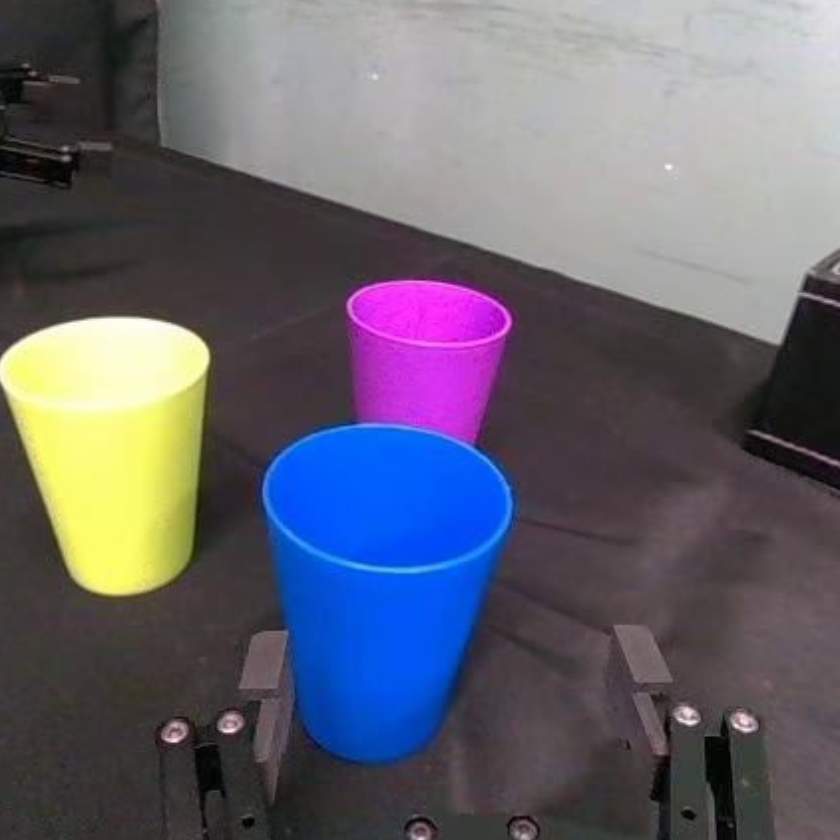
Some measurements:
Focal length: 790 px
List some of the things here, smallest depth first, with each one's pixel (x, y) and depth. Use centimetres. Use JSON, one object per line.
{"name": "blue cup", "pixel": [387, 540], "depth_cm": 24.2}
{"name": "purple cup", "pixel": [428, 355], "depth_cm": 28.0}

